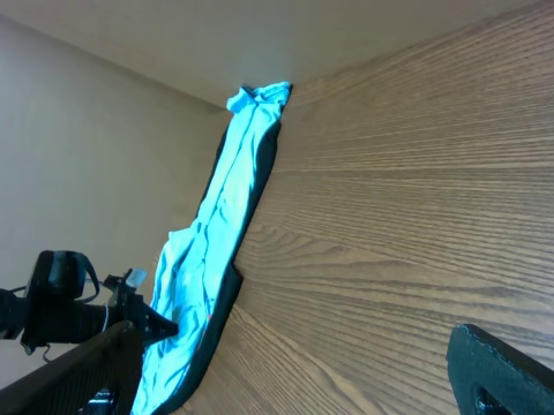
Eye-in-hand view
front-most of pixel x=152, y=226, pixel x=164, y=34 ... pixel x=164, y=34
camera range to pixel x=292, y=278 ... 467 millimetres
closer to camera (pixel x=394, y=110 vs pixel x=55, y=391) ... pixel x=55, y=391
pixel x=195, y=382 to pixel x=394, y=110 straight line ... 473 millimetres
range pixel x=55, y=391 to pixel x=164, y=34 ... 635 millimetres
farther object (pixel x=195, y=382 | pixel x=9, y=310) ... pixel x=195, y=382
